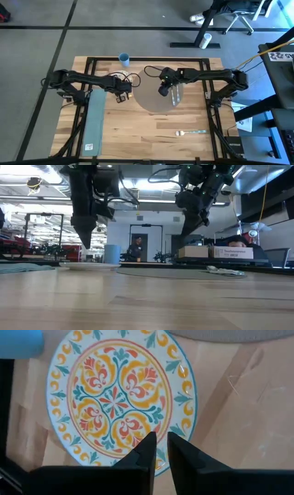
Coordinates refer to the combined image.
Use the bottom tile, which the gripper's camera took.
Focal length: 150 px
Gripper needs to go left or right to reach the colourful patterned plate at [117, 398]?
Left.

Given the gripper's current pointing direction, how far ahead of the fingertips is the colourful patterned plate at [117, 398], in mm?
90 mm.

